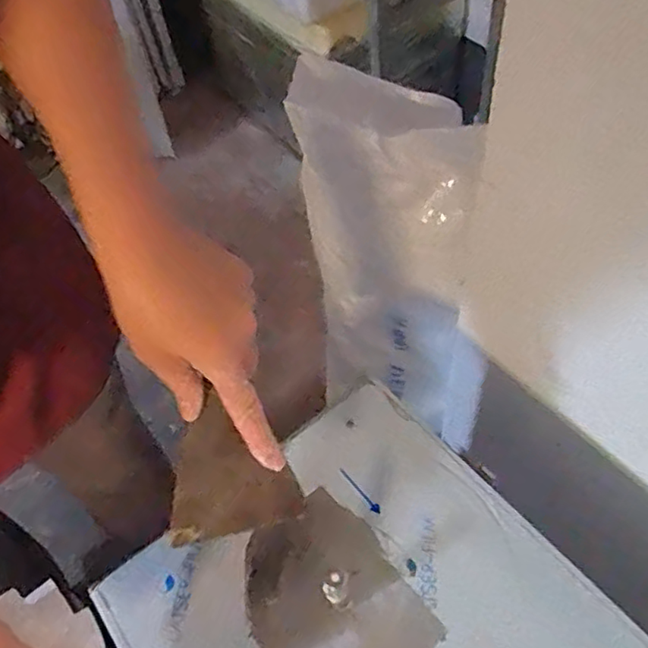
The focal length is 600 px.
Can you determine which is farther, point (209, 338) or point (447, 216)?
point (447, 216)

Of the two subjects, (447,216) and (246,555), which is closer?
(246,555)

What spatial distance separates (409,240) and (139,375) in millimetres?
348

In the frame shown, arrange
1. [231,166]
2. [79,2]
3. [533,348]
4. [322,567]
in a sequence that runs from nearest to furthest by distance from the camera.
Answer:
[79,2] < [322,567] < [533,348] < [231,166]

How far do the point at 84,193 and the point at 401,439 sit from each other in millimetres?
314

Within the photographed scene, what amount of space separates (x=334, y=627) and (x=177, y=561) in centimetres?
13.1

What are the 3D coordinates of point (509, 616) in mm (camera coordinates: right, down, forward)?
(130, 205, 422)

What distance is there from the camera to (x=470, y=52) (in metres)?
1.484

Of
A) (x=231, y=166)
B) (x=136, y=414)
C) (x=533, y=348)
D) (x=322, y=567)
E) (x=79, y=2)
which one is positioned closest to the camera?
(x=79, y=2)

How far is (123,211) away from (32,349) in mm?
228

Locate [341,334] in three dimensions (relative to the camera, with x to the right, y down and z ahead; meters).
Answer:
(0.026, 0.015, 0.862)

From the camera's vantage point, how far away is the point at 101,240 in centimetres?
34.4

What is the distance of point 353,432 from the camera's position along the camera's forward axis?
1.701ft

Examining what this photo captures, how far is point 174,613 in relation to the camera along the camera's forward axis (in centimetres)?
44.6

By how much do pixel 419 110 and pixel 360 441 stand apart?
46.9cm

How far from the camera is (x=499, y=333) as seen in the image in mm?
670

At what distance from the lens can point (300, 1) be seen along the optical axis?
1196 millimetres

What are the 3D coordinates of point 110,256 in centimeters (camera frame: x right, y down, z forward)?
(-12.3, -3.9, 34.5)

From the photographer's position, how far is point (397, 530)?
467mm

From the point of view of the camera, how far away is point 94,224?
341 mm

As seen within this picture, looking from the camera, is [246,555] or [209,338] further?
[246,555]

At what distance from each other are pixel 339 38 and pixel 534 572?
3.575 feet

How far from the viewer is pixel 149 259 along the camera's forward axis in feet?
1.139
